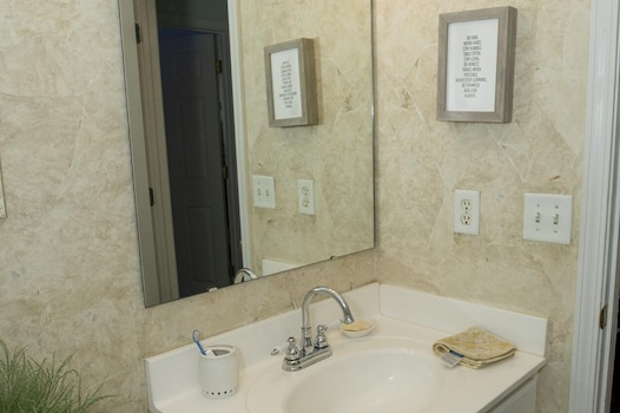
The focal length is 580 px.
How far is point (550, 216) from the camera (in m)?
1.449
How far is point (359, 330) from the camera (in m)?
1.636
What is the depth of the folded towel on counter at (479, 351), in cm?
148.6
